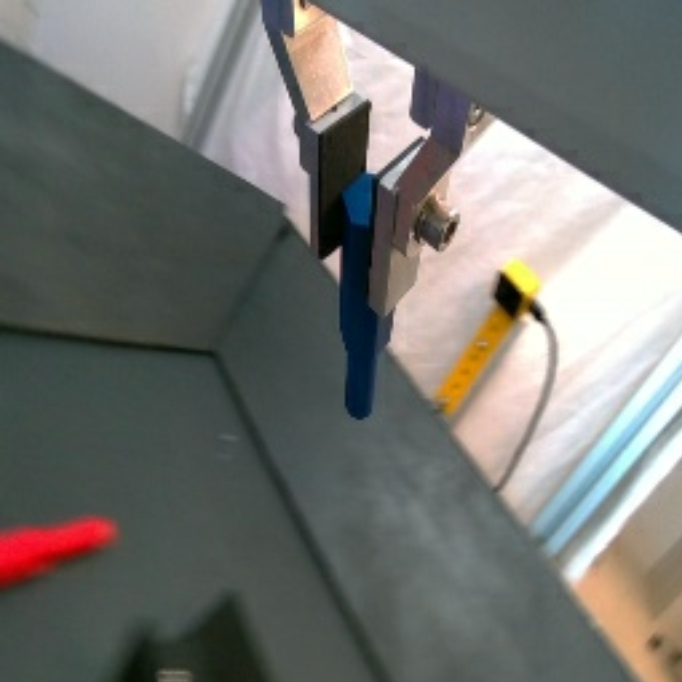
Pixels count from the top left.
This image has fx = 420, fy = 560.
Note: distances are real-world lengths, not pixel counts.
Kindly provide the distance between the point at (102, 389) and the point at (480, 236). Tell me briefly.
0.498 m
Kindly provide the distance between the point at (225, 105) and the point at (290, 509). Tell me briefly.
0.668 m
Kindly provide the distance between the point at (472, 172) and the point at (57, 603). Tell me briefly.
0.598 m
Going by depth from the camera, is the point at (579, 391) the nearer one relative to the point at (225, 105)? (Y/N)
Y.
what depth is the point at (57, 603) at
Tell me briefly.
Estimated at 0.282 m.
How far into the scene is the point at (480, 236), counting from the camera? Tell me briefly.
It's about 0.597 m away.
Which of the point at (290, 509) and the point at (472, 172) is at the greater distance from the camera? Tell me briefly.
The farther one is the point at (472, 172).
